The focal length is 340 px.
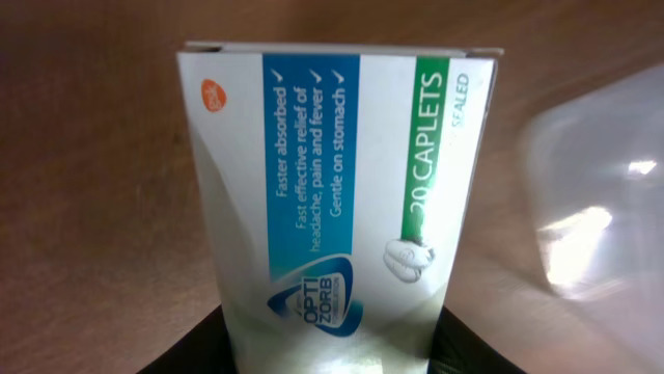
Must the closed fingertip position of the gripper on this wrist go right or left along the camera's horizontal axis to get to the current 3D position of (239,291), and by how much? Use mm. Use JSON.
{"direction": "left", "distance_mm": 17}

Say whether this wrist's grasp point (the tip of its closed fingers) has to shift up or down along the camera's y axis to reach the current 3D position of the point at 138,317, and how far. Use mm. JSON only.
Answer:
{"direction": "down", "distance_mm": 34}

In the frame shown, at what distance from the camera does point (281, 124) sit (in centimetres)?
5.5

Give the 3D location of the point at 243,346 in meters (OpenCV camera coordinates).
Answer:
(-0.019, 0.033, 0.070)

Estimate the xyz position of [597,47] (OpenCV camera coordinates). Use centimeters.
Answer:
(13.7, -7.3, 17.3)

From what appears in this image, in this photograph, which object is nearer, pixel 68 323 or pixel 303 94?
pixel 303 94

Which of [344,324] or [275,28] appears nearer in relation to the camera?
[344,324]

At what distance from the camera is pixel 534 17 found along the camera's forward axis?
166 millimetres

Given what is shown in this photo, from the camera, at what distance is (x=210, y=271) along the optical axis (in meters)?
0.175

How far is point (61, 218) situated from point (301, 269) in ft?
0.524

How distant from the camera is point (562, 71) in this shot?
173mm

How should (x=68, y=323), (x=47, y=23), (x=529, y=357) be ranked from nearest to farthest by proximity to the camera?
(x=47, y=23), (x=68, y=323), (x=529, y=357)

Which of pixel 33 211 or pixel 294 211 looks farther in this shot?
pixel 33 211

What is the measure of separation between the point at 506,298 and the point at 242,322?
0.591ft

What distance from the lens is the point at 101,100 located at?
0.153 m

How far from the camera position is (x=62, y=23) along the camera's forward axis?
146 mm

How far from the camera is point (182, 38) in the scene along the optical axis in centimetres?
15.2

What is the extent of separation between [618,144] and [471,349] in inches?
7.40

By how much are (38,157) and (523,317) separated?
0.271 metres

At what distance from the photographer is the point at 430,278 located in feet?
0.214

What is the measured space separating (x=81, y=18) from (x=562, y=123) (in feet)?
0.783

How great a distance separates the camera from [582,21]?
169 millimetres

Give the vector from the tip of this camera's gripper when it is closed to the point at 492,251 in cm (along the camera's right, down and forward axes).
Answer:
(9.1, 0.3, 9.4)

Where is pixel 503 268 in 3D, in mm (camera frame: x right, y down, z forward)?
(98, 47, 193)

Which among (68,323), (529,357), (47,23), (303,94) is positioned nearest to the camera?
(303,94)

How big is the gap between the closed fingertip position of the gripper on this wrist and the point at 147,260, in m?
0.119

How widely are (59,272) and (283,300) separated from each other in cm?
16.4
